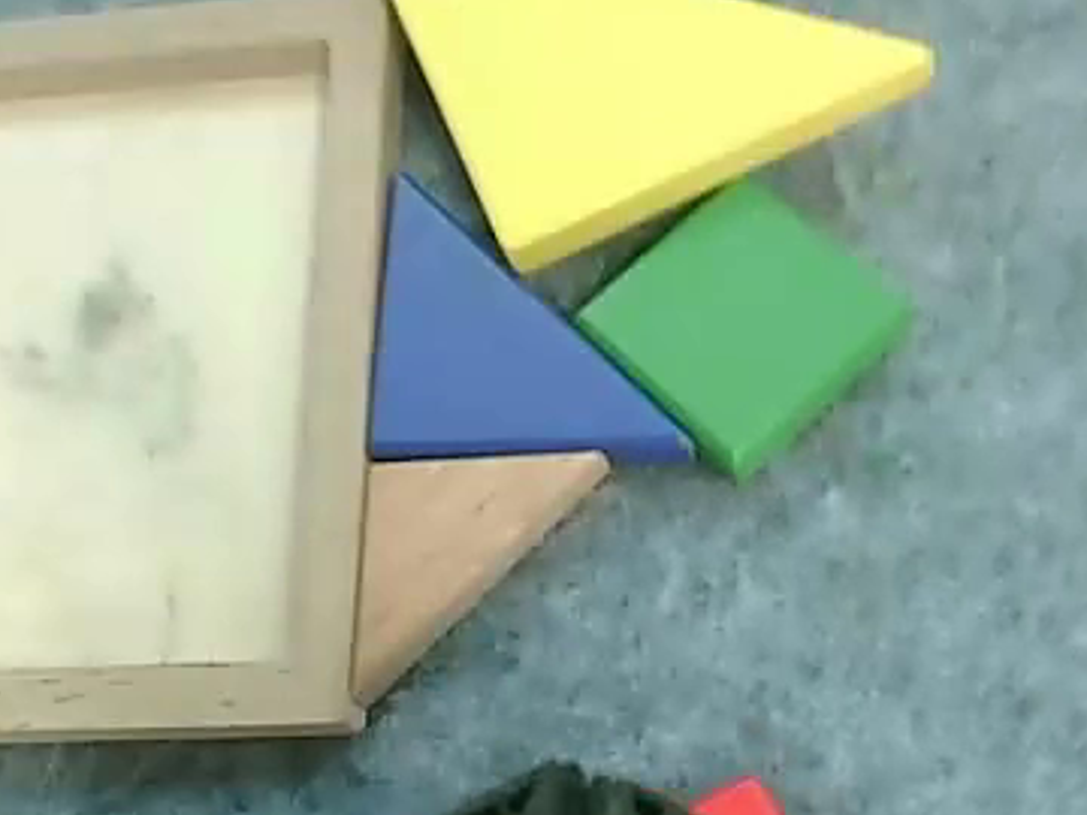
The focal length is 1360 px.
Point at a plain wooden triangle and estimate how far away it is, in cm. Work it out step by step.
Pixel: (445, 550)
Opposite edges: (370, 468), (487, 590)
Span in pixels = √((487 - 370)² + (590 - 468)²) = 169 px
True span ≈ 2.5 cm
Depth = focal length × true span / span in pixels = 1360 × 2.5 / 169 = 20.1 cm
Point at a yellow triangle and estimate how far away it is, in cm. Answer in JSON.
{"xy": [614, 76], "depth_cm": 20.1}
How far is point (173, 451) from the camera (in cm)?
20.7
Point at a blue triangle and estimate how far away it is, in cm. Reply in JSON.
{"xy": [475, 351], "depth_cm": 19.8}
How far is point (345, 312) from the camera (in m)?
0.204
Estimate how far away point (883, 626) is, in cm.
18.7
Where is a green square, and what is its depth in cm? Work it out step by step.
Pixel: (747, 321)
Opposite edges: (658, 401), (832, 237)
Span in pixels = √((832 - 658)² + (401 - 237)²) = 239 px
True span ≈ 3.5 cm
Depth = focal length × true span / span in pixels = 1360 × 3.5 / 239 = 19.9 cm
